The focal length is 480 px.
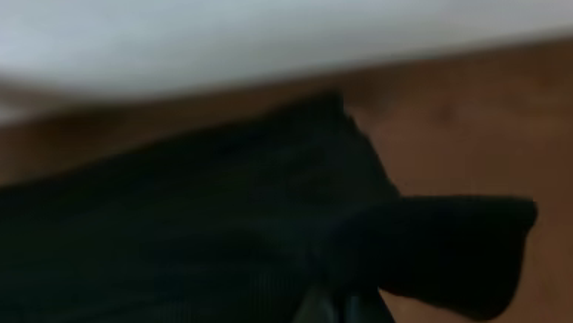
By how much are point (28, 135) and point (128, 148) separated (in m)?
0.161

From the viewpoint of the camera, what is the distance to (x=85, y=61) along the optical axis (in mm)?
561

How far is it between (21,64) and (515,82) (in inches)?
21.78

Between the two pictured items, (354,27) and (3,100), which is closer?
(354,27)

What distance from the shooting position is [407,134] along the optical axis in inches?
20.39

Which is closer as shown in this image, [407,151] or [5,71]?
[407,151]

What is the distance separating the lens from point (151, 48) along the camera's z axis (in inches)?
21.16

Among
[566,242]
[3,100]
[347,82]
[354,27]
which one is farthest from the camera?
[3,100]

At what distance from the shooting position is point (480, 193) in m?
0.473

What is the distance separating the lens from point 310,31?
1.657 feet

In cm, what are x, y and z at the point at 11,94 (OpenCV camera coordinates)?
(-34.0, -8.5, 63.0)

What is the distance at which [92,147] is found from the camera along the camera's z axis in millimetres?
644

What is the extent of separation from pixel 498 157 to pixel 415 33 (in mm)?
160

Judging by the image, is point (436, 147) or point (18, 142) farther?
point (18, 142)

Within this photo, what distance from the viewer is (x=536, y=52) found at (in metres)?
0.503

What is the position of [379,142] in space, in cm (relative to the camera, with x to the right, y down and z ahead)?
(10.4, -2.1, 52.5)

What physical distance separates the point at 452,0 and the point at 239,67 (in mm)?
254

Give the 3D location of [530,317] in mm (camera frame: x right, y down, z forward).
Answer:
(222, 142, 421)

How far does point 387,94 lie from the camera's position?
0.543 metres

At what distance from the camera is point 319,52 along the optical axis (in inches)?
21.32

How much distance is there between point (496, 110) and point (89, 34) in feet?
1.435

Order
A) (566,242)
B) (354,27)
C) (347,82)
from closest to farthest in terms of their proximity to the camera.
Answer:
(566,242)
(354,27)
(347,82)

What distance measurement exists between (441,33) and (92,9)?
35.7 cm
